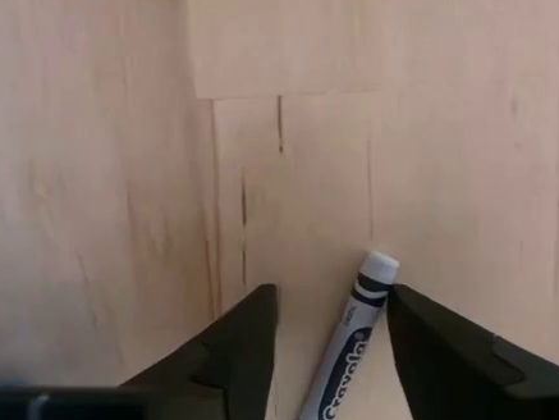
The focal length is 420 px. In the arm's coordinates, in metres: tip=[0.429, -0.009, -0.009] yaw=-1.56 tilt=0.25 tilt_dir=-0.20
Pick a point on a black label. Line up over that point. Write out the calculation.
Black label: pixel (348, 360)
Where the gripper would land: (338, 298)
Error right in the image ≈ 0.002 m
Error up in the image ≈ -0.014 m
Image right, in the arm's axes = (cos(yaw), sin(yaw)) = (cos(-1.56), sin(-1.56)) = (0.011, -1.000)
Image up, in the arm's axes = (-sin(yaw), cos(yaw)) = (1.000, 0.011)
Move = error right × image right + error up × image up = 0.002 × (0.011, -1.000) + (-0.014) × (1.000, 0.011) = (-0.014, -0.002) m
New position = tip + move = (0.429, -0.009) + (-0.014, -0.002) = (0.415, -0.011) m
Length of the move = √((-0.014)² + (-0.002)²) = 0.014 m
Lined up already (within 0.02 m)? 0.014 < 0.02, so yes
